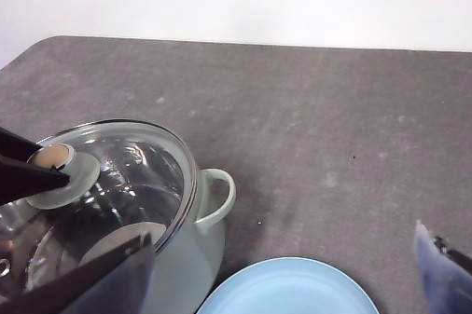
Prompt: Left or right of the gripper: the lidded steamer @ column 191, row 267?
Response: Left, no doubt.

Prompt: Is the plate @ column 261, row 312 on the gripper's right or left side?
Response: Left for the plate @ column 261, row 312.

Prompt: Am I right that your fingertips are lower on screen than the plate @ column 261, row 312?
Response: No.

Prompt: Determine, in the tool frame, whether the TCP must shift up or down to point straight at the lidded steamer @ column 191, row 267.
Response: You'd move down.

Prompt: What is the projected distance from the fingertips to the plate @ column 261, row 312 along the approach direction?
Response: Looks like 24.8 cm.

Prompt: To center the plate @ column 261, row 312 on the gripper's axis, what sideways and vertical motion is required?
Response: Go 2.7 cm left and 24.1 cm down.

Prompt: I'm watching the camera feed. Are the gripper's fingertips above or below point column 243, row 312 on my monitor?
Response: The gripper's fingertips appear above point column 243, row 312 in the image.

